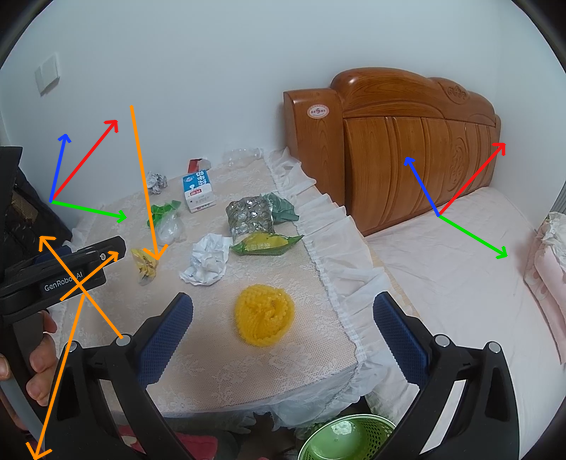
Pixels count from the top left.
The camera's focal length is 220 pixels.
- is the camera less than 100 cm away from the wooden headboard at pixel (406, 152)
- yes
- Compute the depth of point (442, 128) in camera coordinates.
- 60.0 cm
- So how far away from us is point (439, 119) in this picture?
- 58.5 cm
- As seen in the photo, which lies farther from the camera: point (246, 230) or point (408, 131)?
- point (408, 131)
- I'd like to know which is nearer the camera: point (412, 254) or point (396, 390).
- point (396, 390)
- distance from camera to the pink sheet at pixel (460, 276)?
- 60.4 cm
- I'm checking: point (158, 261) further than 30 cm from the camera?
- yes
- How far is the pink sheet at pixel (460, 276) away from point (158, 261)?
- 94.3 cm
